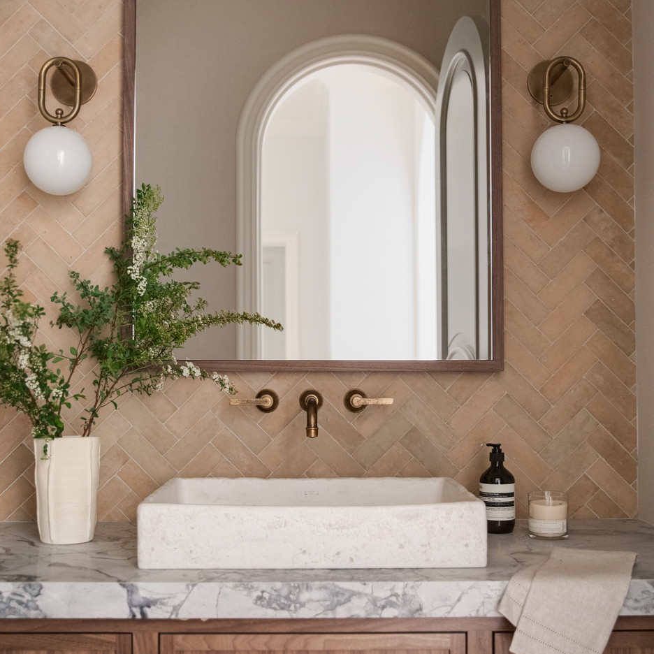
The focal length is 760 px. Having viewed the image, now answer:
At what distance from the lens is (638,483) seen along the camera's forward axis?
1.82 metres

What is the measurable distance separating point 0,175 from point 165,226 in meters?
0.43

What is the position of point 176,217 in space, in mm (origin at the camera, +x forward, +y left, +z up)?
(1814, 361, 262)

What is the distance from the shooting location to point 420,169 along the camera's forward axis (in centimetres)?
182

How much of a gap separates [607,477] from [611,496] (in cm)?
5

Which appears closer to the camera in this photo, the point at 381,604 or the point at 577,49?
the point at 381,604

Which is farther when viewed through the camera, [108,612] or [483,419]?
[483,419]

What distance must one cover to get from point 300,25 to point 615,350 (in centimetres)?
109

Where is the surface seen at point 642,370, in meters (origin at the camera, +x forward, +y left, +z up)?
(1.81, -0.74, -0.10)

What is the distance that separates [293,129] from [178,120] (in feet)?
0.92

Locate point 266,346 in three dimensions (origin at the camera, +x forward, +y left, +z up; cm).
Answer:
(180, 14, -5)

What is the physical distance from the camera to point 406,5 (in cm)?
183

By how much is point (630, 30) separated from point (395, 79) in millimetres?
599

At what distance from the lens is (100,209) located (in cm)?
183

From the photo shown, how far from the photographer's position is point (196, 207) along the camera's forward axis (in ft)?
5.96

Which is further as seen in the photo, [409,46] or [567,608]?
[409,46]

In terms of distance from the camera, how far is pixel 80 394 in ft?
5.55

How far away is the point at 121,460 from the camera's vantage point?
5.92 feet

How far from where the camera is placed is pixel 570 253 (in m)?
1.85

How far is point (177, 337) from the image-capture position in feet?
5.48

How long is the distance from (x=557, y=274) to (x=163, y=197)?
967mm
